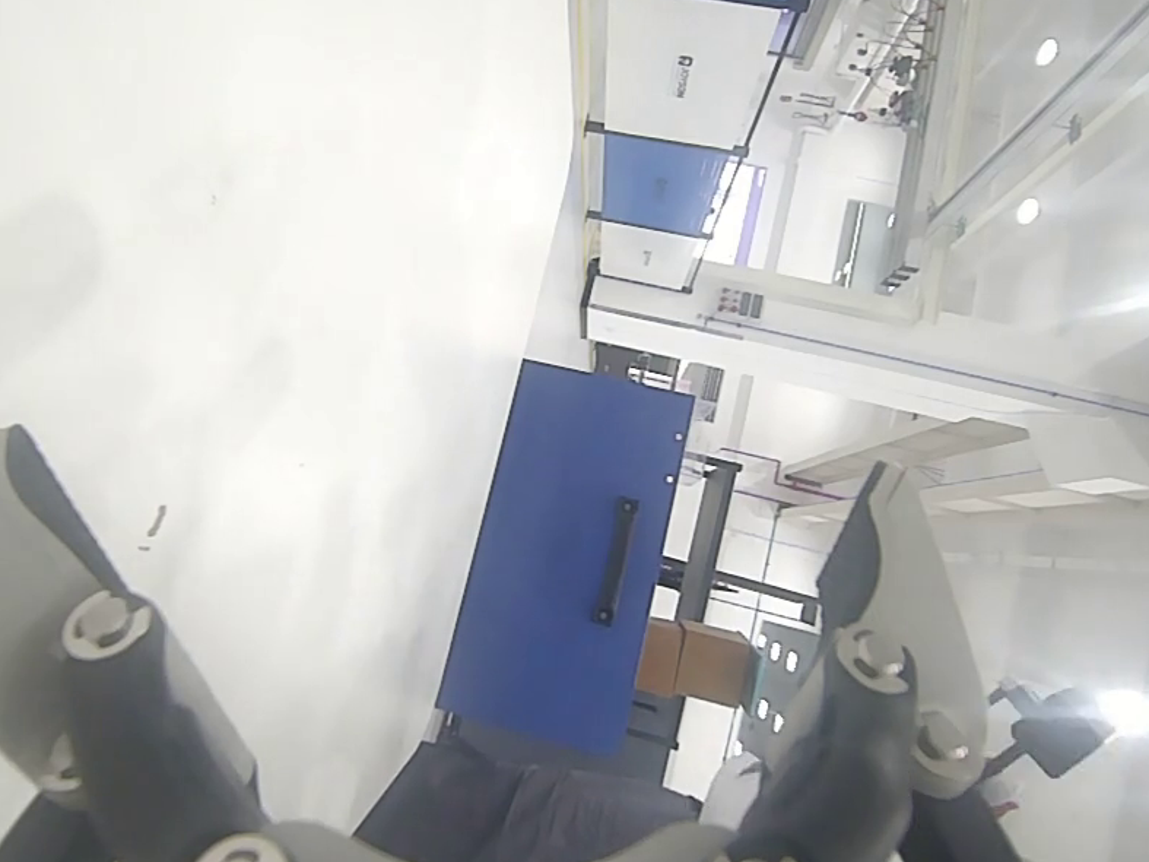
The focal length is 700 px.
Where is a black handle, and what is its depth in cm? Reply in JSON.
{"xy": [628, 506], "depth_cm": 77.0}
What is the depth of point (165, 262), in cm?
15.1
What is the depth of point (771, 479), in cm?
769.4
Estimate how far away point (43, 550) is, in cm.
8.6
